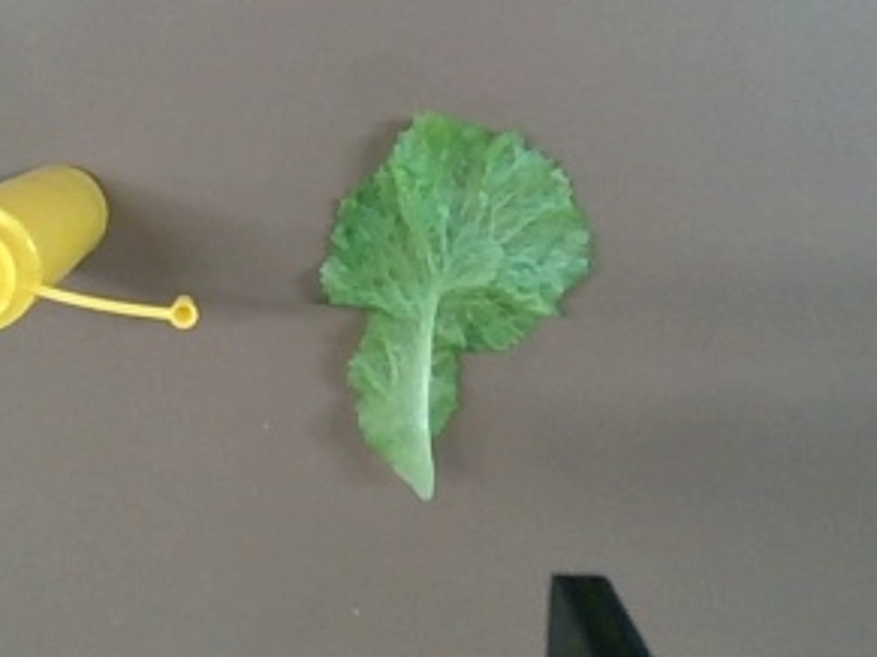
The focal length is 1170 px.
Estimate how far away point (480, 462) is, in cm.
57.3
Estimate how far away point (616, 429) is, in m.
0.569
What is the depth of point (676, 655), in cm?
58.3
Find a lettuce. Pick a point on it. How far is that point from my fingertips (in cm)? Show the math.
Where the fingertips would meet: at (217, 601), depth ~ 16.4 cm
Lettuce: at (444, 263), depth ~ 53.7 cm
Forward = object depth - fingertip depth = 53.7 - 16.4 = 37.3 cm
Right of the fingertips ~ 8.0 cm
Down from the fingertips ~ -2.0 cm
Total distance = sqrt(forward**2 + right**2 + down**2) = sqrt(37.3**2 + 8.0**2 + (-2.0)**2) = 38.2 cm
